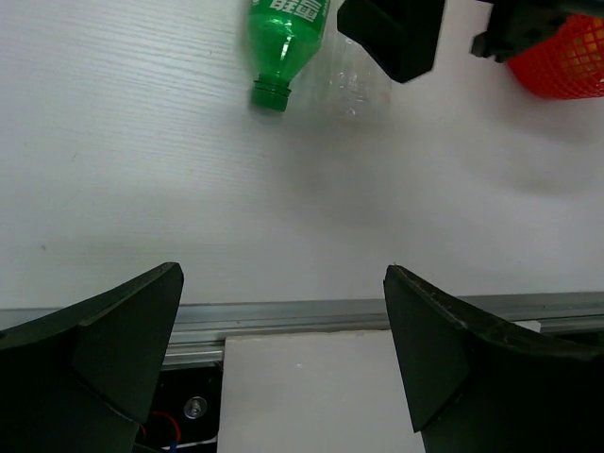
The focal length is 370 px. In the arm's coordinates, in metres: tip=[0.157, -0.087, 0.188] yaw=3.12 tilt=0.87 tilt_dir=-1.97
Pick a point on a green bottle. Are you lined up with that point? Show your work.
Green bottle: at (284, 27)
Where the gripper would land if it went straight down: (206, 231)
Gap right in the picture ≈ 0.051 m
Gap up in the picture ≈ 0.153 m
Picture right, in the arm's axes = (cos(yaw), sin(yaw)) = (cos(3.12), sin(3.12)) = (-1.000, 0.022)
Picture up, in the arm's axes = (-sin(yaw), cos(yaw)) = (-0.022, -1.000)
Move = gap right · picture right + gap up · picture up = 0.051 · (-1.000, 0.022) + 0.153 · (-0.022, -1.000) = (-0.054, -0.152) m
Target = tip + move = (0.157, -0.087) + (-0.054, -0.152) = (0.103, -0.239) m
Length of the move = √((-0.054)² + (-0.152)²) = 0.161 m
Lined up (within 0.02 m)? 0.161 ≥ 0.02, so no
